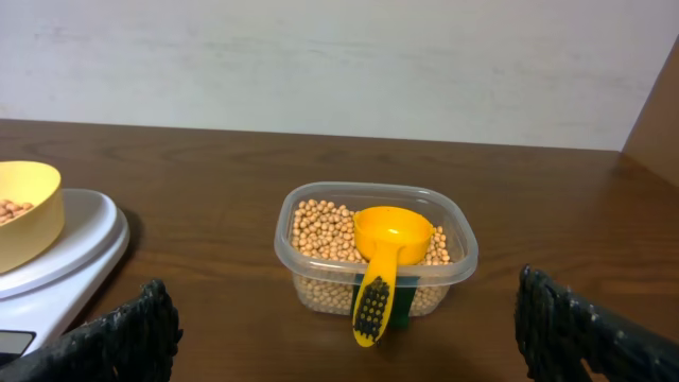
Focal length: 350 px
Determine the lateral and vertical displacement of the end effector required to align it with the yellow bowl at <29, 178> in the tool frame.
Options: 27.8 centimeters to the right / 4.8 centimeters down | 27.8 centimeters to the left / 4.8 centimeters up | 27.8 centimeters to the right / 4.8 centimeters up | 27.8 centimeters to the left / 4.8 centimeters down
27.8 centimeters to the left / 4.8 centimeters down
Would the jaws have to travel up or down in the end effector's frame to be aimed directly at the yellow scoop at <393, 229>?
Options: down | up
down
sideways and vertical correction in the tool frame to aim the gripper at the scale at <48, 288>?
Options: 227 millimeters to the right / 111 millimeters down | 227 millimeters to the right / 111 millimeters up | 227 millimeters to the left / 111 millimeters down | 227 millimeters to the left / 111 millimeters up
227 millimeters to the left / 111 millimeters down
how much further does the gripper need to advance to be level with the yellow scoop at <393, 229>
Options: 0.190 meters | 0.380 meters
0.190 meters
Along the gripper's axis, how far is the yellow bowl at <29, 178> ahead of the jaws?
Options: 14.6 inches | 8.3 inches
8.3 inches
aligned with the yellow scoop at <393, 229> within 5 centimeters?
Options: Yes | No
No
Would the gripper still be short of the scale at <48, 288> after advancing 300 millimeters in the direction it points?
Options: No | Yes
No
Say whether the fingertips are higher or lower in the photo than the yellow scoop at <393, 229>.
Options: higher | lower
lower
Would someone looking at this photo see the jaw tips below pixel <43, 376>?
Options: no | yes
no
